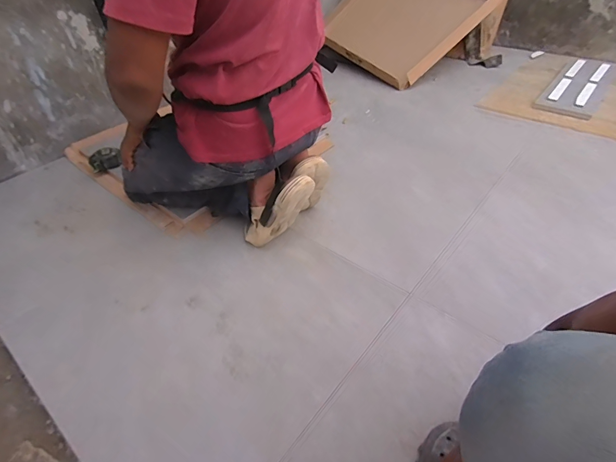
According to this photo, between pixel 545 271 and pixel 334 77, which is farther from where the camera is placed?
pixel 334 77

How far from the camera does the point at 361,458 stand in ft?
1.722

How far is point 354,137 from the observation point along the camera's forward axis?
49.66 inches

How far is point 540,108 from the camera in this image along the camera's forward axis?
4.211 feet

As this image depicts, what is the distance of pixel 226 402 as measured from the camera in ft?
1.959

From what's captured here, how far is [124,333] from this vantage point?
0.704 meters

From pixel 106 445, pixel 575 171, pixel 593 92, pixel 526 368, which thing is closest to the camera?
pixel 526 368

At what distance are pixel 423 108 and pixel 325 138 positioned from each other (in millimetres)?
433

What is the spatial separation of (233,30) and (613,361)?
0.578 m

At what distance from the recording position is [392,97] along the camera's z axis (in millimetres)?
1464

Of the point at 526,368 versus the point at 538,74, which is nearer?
the point at 526,368

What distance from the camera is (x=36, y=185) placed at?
105.8cm

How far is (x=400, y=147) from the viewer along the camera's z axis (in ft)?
3.905

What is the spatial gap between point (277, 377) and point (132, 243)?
53.4cm

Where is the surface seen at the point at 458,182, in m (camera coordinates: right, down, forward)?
(0.421, -0.136, 1.024)

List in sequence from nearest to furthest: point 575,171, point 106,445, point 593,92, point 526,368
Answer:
point 526,368
point 106,445
point 575,171
point 593,92

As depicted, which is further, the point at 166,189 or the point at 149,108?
the point at 166,189

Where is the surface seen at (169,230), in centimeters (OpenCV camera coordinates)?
(-35.8, -0.1, 92.5)

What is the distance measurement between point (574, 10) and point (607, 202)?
1.117 m

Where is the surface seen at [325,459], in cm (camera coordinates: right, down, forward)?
(2.6, 33.6, 52.4)

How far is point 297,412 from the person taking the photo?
58.0cm

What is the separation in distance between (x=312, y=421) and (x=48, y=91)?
1.228 meters

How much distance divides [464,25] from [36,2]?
5.010 feet
